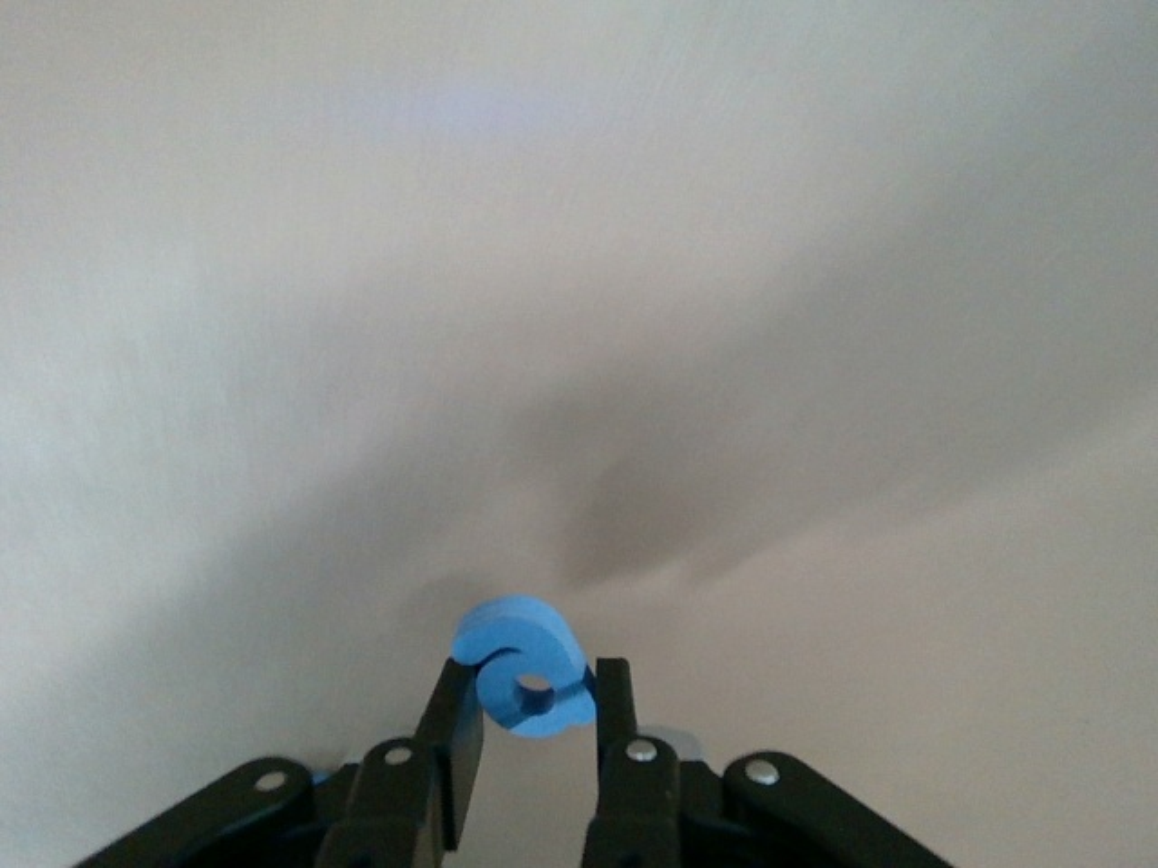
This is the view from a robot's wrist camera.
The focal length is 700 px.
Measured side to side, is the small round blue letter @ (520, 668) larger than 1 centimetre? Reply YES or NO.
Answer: YES
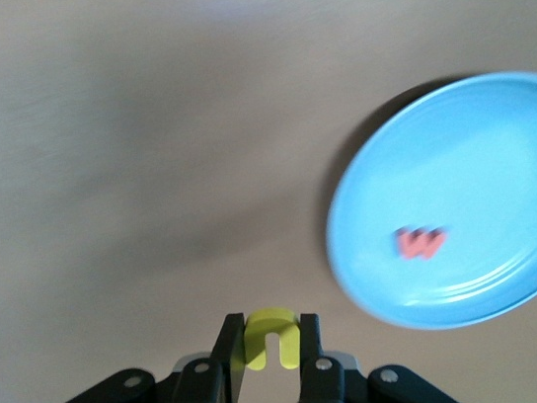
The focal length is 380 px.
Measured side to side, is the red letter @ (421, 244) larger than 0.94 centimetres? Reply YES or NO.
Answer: YES
